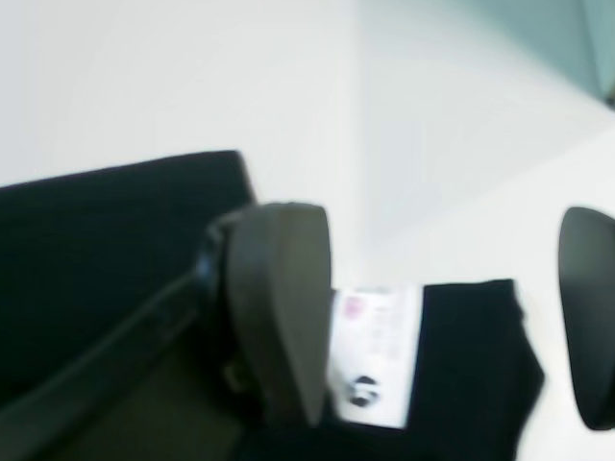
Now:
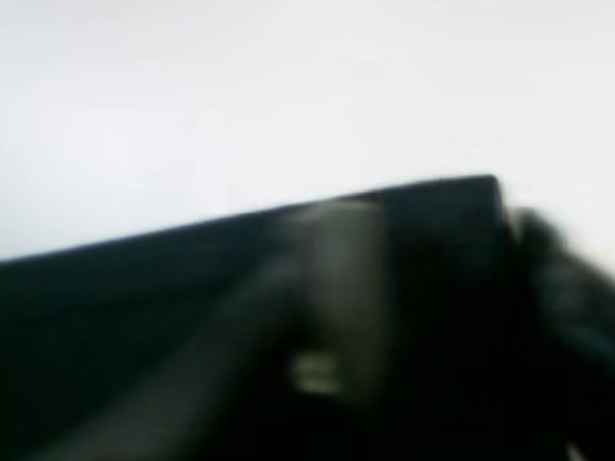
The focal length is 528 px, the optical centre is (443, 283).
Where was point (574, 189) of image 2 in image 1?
[270, 142]
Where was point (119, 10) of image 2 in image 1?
out of view
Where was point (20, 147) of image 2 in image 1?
out of view
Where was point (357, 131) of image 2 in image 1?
[139, 115]
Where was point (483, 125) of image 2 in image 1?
[216, 112]
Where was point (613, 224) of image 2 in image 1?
[293, 157]
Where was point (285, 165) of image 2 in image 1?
[92, 133]
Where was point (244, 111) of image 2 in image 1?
[63, 106]
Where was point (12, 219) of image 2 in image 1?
out of view
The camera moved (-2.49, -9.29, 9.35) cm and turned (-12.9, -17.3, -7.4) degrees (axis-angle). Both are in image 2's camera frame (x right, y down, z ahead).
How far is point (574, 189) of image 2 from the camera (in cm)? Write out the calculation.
Match in image 1: (270, 142)
Lens distortion: small
Without the rotation = (270, 142) rotated by (12.9, 17.3, 7.4) degrees = (456, 2)
Shift in y = 2 − 189 = -187 px
Pixels from centre = 2 − 283 = -281 px
Depth = (focal length × move down − pixels from centre × move ahead) / shift = (528 × (-9.29) − (-281) × 9.35) / (-187) = (-4905.12 − (-2627.35)) / (-187) = -2277.77 / (-187) = 12.2 cm
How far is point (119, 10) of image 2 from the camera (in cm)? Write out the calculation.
Match in image 1: out of view, so can't triangulate
Depth ≈ 12.9 cm
